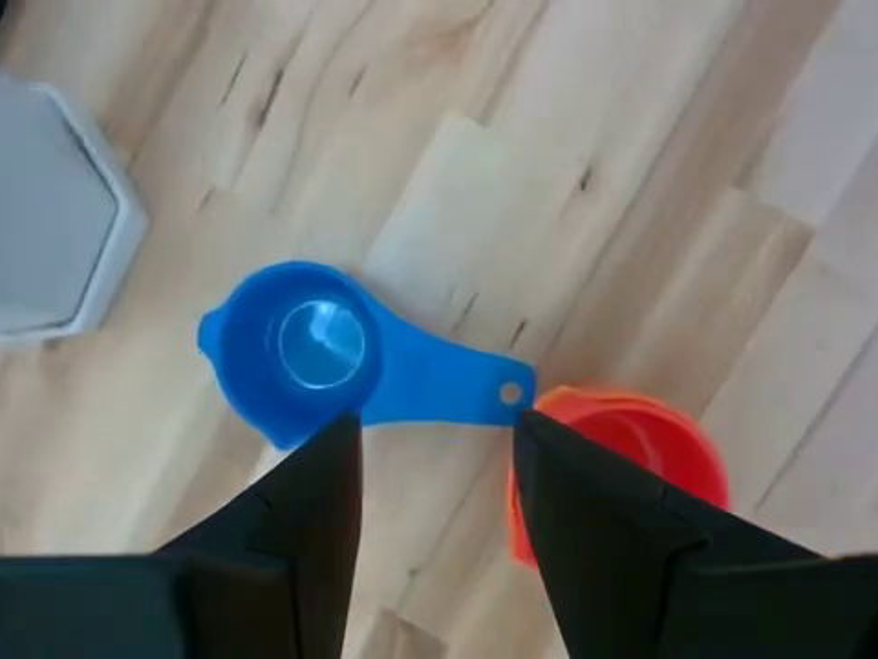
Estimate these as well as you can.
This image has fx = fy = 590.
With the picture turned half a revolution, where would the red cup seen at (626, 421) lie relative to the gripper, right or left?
left

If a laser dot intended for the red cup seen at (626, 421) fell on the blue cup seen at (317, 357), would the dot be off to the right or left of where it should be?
left

